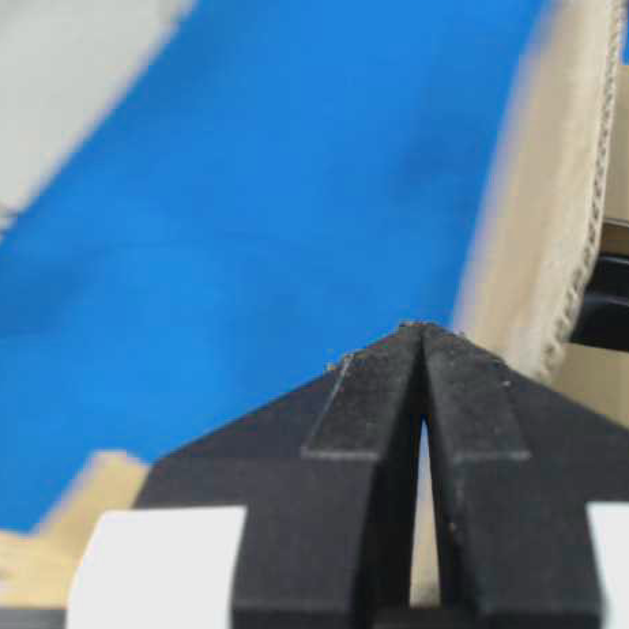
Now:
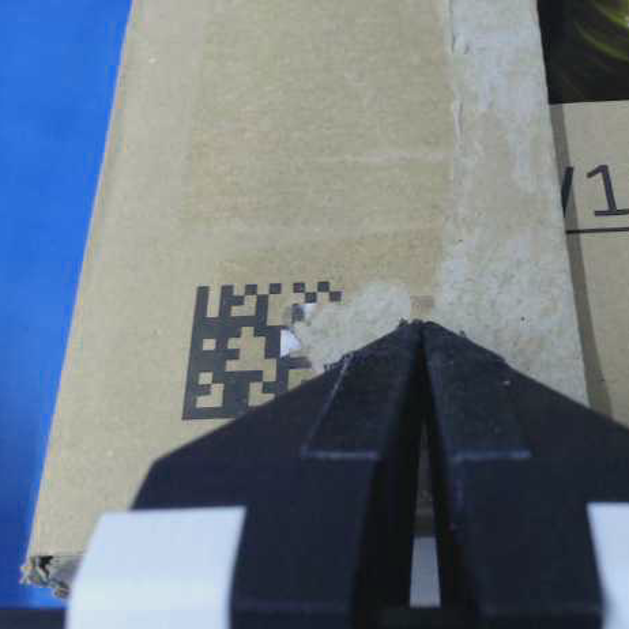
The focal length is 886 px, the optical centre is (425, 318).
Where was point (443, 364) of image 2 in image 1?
on the gripper
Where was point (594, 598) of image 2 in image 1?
on the gripper
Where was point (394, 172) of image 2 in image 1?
out of view
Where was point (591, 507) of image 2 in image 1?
on the gripper
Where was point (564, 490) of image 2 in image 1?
on the gripper
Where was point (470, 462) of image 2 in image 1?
on the gripper
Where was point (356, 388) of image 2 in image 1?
on the gripper
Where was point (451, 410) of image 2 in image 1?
on the gripper
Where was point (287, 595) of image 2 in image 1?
on the gripper
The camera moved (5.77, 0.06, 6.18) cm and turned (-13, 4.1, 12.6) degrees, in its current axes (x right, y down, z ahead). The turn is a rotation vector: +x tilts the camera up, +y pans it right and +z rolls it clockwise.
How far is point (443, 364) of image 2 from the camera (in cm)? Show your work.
Match in image 1: it moves with the camera, so can't triangulate
Depth ≈ 13.6 cm
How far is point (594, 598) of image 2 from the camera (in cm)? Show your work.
Match in image 1: it moves with the camera, so can't triangulate
Depth ≈ 7.7 cm
